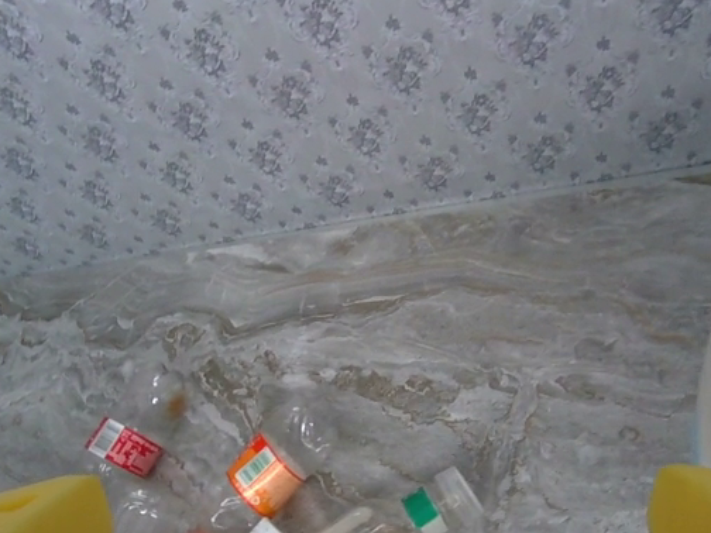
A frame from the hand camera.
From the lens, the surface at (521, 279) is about 20.8 in away.
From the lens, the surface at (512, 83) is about 20.4 in away.
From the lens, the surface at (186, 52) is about 20.7 in away.
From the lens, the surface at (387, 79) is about 20.7 in away.
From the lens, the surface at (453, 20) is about 18.8 in away.
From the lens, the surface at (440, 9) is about 18.5 in away.
